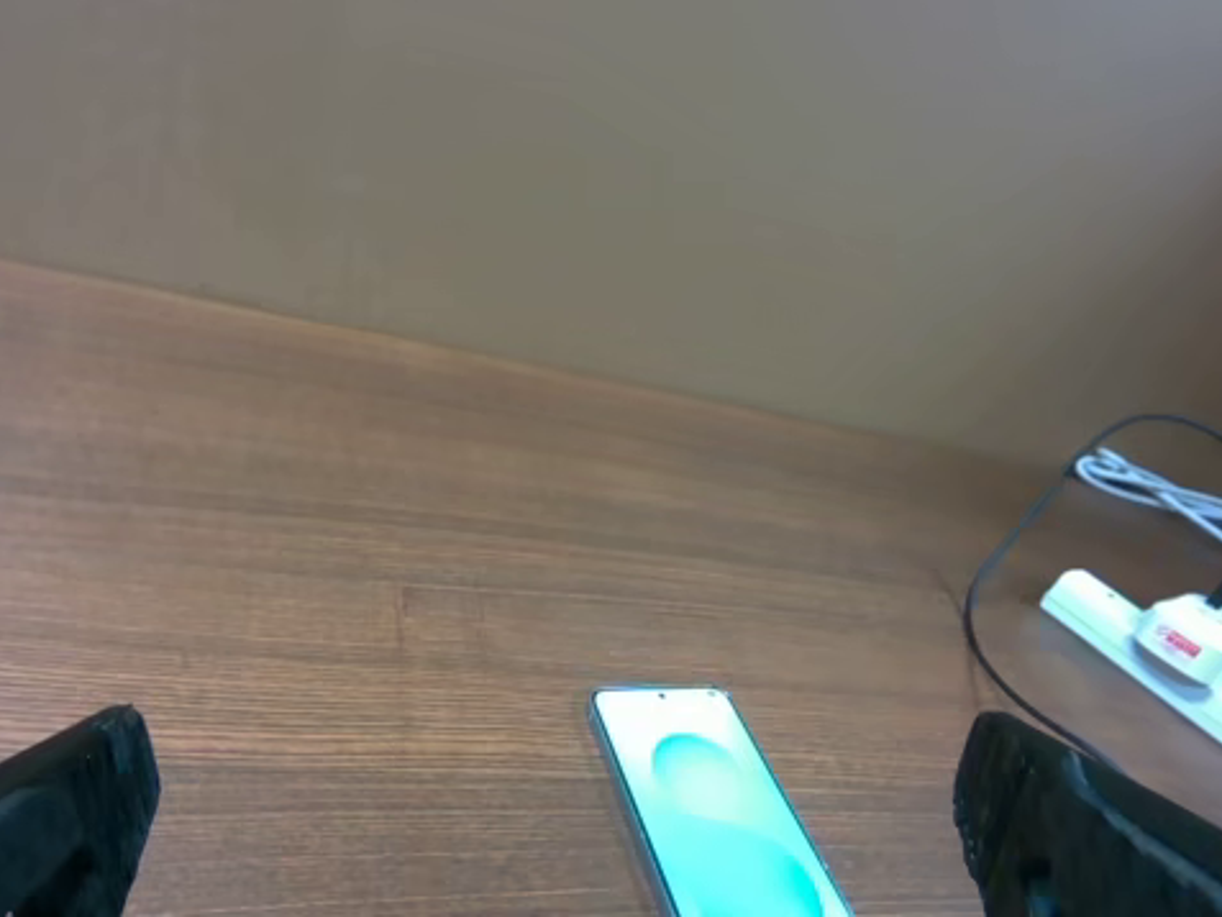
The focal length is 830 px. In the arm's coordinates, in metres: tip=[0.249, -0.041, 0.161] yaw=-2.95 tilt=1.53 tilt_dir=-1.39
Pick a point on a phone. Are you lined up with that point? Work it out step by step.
Phone: pixel (736, 864)
Where the gripper would land, going straight down: below the image
Error right in the image ≈ 0.119 m
Error up in the image ≈ 0.128 m
Image right, in the arm's axes = (cos(yaw), sin(yaw)) = (cos(-2.95), sin(-2.95)) = (-0.982, -0.190)
Image up, in the arm's axes = (-sin(yaw), cos(yaw)) = (0.190, -0.982)
Move = error right × image right + error up × image up = 0.119 × (-0.982, -0.190) + 0.128 × (0.190, -0.982) = (-0.093, -0.148) m
Target = tip + move = (0.249, -0.041) + (-0.093, -0.148) = (0.156, -0.189) m
Distance to move = √((-0.093)² + (-0.148)²) = 0.175 m
Lined up (within 0.02 m)? 0.175 ≥ 0.02, so no
